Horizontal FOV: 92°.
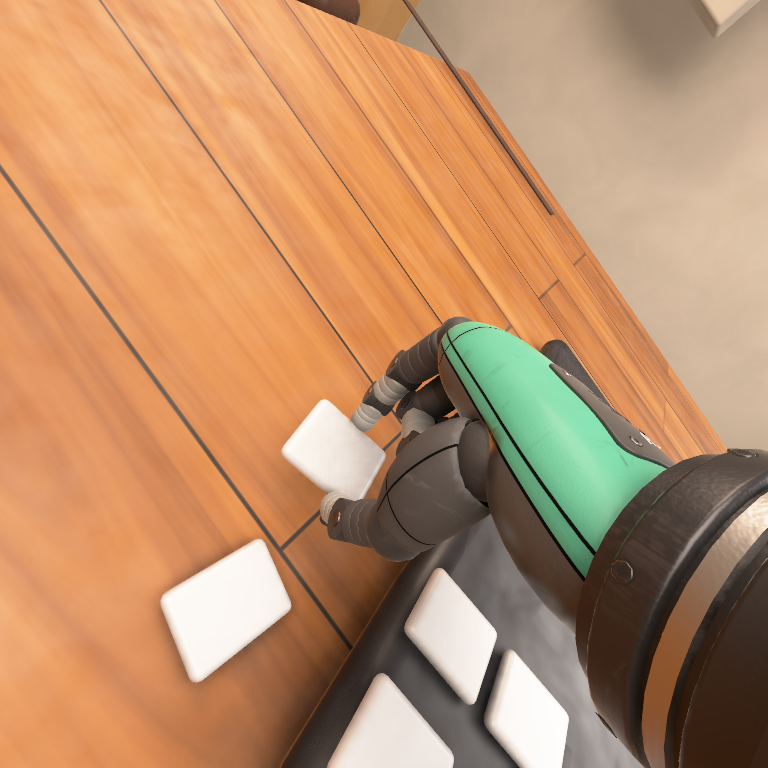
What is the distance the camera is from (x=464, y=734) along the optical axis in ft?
0.58

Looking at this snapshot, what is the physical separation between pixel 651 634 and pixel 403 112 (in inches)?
25.90

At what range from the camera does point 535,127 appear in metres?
1.87

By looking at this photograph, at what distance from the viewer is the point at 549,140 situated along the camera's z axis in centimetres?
186.2

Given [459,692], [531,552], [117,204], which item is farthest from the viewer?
[117,204]

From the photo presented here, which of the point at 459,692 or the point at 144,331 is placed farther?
the point at 144,331

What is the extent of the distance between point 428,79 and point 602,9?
160.4cm

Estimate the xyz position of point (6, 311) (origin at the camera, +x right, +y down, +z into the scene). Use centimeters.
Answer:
(-17.6, -3.4, 17.3)

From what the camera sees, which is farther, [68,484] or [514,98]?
[514,98]

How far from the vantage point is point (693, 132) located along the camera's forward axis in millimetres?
1571

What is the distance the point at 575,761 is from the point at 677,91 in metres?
2.26

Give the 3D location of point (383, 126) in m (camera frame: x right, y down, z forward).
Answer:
(-0.001, -0.339, 0.487)

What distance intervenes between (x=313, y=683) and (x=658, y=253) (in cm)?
226.8

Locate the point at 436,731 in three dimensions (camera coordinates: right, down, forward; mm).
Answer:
(24, 159, 169)

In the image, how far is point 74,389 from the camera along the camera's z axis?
0.18 metres

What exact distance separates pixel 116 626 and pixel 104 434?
0.271 ft

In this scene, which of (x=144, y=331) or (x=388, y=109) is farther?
(x=388, y=109)

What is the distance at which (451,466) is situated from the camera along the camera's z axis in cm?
9.7

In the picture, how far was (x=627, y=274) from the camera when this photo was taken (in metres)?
1.92

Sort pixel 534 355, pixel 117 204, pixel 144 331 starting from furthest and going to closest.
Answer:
pixel 117 204
pixel 144 331
pixel 534 355

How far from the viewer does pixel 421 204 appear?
1.519 ft

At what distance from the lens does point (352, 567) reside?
222 millimetres

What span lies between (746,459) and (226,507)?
0.20 metres
